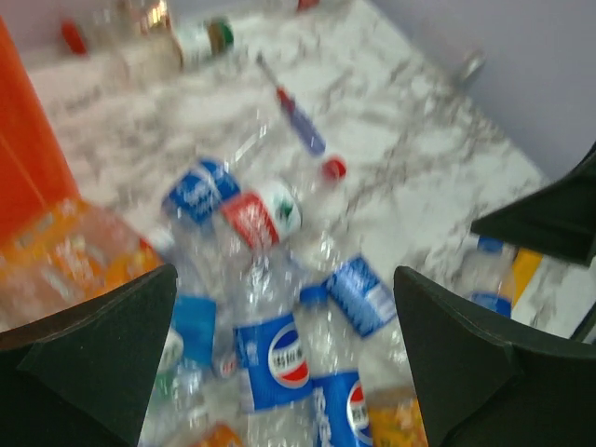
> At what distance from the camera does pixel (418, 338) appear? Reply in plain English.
I'd estimate 11.9 cm.
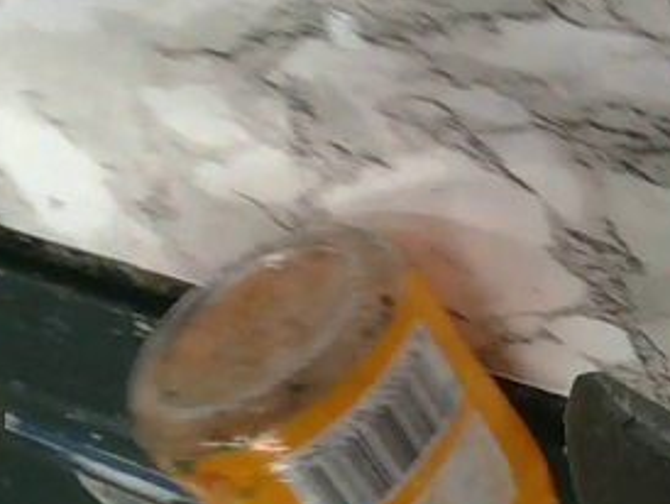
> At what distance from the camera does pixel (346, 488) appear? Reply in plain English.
I'd estimate 17.0 cm.
